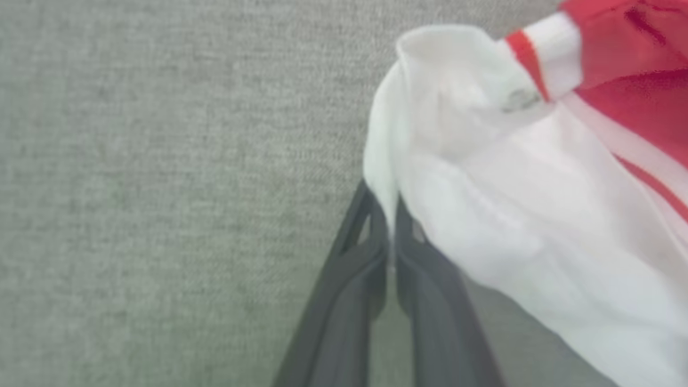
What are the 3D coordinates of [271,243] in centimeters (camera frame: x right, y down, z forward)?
(-1.9, 1.3, 12.1)

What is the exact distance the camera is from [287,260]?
120 mm

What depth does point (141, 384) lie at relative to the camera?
120 mm

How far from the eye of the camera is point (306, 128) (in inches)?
4.84

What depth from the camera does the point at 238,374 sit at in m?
0.119

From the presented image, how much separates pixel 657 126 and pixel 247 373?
0.135m

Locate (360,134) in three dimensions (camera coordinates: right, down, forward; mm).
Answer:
(5, -17, 122)

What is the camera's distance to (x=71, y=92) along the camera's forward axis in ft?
0.415

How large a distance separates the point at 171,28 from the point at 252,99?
0.105 ft

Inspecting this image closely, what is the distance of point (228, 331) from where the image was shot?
12.0 centimetres

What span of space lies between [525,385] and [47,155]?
0.468 ft

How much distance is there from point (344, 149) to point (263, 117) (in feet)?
0.079

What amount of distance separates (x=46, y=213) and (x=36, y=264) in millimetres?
13

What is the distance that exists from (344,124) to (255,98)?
26 millimetres

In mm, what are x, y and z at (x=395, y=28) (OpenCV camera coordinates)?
(15, -49, 125)

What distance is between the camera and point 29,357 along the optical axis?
0.121 metres

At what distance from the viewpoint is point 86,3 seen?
0.428 ft

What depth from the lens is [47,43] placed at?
0.129m
